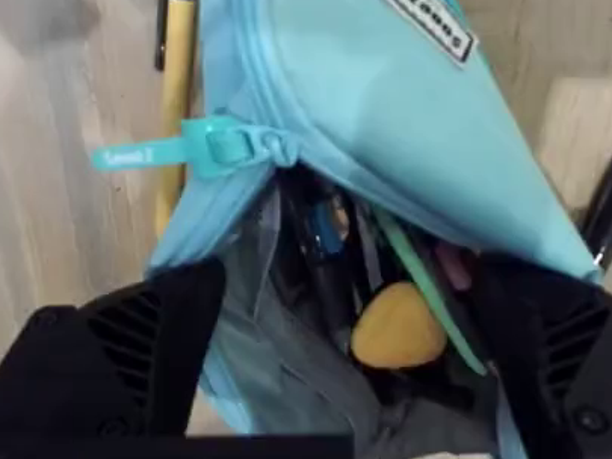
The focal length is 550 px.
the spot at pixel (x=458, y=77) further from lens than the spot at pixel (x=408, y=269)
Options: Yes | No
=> No
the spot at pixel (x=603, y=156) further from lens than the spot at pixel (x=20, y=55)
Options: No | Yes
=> No
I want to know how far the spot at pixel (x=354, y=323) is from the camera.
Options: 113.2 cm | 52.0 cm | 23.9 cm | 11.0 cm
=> 23.9 cm
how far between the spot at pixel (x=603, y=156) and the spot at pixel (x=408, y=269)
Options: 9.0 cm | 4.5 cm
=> 9.0 cm
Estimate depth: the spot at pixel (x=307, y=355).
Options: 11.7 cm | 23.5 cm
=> 23.5 cm
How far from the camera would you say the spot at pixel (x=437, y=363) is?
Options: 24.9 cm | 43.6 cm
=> 24.9 cm
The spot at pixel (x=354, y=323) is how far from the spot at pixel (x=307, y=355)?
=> 2.4 cm
